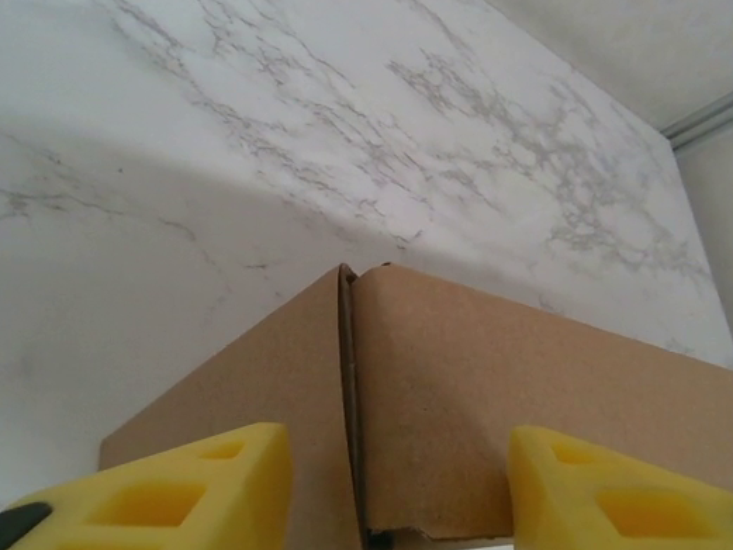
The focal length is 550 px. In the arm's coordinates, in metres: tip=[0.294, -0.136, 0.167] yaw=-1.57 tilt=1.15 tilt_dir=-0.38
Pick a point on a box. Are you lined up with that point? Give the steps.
Box: at (549, 397)
Going straight down, the gripper lands at: (397, 453)
Gap right in the picture ≈ 0.042 m
Gap up in the picture ≈ 0.017 m
Picture right, in the arm's axes = (cos(yaw), sin(yaw)) = (cos(-1.57), sin(-1.57)) = (0.001, -1.000)
Picture up, in the arm's axes = (-sin(yaw), cos(yaw)) = (1.000, 0.001)
Move = gap right × picture right + gap up × picture up = 0.042 × (0.001, -1.000) + 0.017 × (1.000, 0.001) = (0.017, -0.042) m
New position = tip + move = (0.294, -0.136) + (0.017, -0.042) = (0.311, -0.178) m
Length of the move = √(0.017² + (-0.042)²) = 0.045 m
Lined up (within 0.02 m)? 0.045 ≥ 0.02, so no
